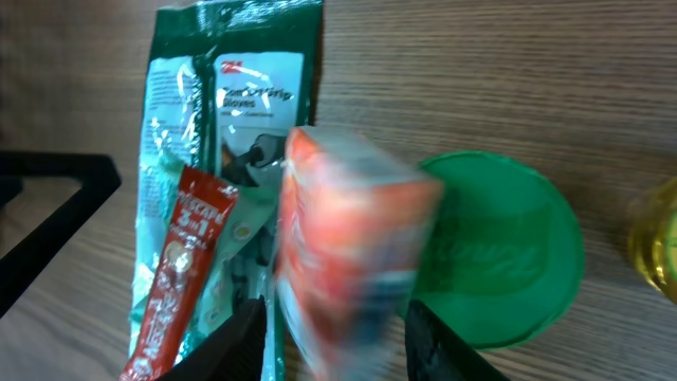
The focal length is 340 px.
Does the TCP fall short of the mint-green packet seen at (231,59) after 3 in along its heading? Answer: Yep.
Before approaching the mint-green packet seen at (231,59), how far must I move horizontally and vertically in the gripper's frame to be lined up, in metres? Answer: Shift 0.069 m left and 0.056 m up.
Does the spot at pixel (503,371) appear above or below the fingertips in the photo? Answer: In the photo, the spot at pixel (503,371) is below the fingertips.
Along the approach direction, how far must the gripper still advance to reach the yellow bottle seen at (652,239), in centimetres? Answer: Looks like 5.2 cm.
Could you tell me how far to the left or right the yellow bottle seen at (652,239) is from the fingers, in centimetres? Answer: Roughly 13.5 cm right.
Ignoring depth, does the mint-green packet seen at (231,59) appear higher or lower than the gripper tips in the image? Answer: The mint-green packet seen at (231,59) is higher in the image.
